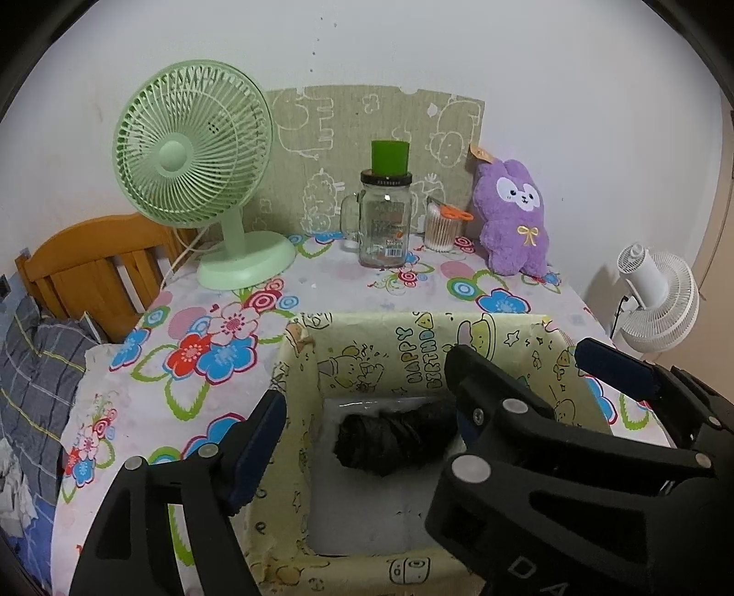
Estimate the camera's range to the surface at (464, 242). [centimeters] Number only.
51.1
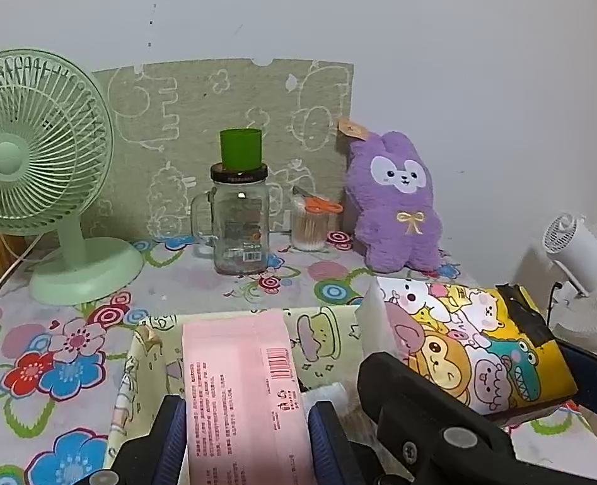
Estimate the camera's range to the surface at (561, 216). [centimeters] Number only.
64.2
